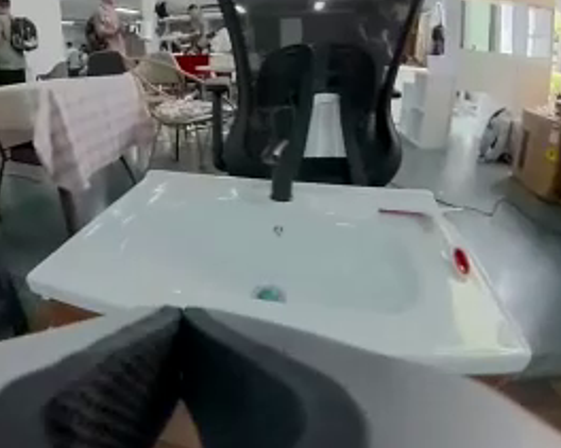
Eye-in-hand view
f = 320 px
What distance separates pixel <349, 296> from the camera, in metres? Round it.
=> Around 0.44m.
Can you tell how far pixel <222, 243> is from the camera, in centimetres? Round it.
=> 51cm, roughly.
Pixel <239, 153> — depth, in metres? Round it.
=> I'd estimate 0.85m.
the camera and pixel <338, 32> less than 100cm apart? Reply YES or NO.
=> YES
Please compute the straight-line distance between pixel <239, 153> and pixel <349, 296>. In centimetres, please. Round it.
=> They're about 53cm apart.
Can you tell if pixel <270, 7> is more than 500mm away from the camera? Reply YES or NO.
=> YES
